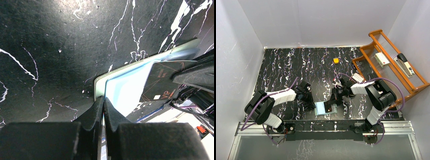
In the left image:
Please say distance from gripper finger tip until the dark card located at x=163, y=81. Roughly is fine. 3 inches
